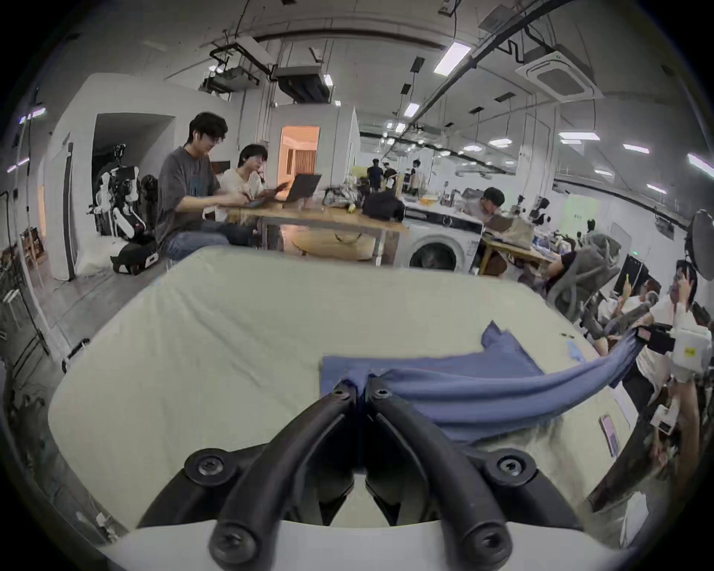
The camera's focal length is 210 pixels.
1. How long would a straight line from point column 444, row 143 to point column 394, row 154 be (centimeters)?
210.4 cm
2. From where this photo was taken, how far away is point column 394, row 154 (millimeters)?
6659 mm
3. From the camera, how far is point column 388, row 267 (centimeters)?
103.2 cm
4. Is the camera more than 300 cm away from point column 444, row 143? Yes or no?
yes
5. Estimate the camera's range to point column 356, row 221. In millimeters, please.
1098 mm
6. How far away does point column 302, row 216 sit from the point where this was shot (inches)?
39.9 in
